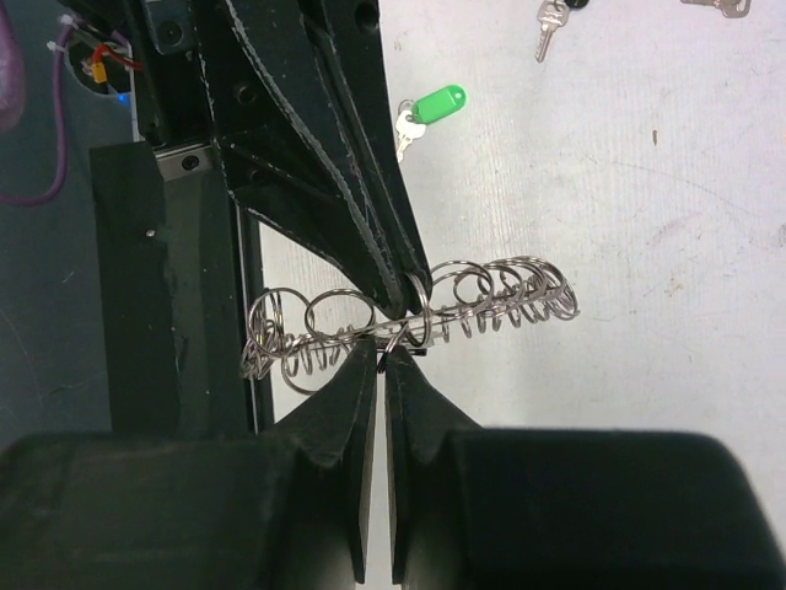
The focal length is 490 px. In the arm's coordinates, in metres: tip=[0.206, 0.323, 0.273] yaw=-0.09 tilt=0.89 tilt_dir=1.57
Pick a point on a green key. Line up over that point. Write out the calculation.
Green key: pixel (448, 98)
Going straight down, the gripper lands at: (418, 319)
Gap right in the picture ~ 0.025 m
Gap up in the picture ~ 0.190 m
Picture right, in the arm's axes = (cos(yaw), sin(yaw)) = (cos(-0.09), sin(-0.09)) = (0.996, -0.090)
Picture up, in the arm's axes = (-sin(yaw), cos(yaw)) = (0.090, 0.996)
Move = gap right * picture right + gap up * picture up = 0.025 * (0.996, -0.090) + 0.190 * (0.090, 0.996) = (0.042, 0.187) m
Goal = tip + move = (0.206, 0.323) + (0.042, 0.187) = (0.248, 0.510) m
Length of the move = sqrt(0.042**2 + 0.187**2) = 0.192 m
Lined up already (within 0.02 m)? 0.192 >= 0.02, so no
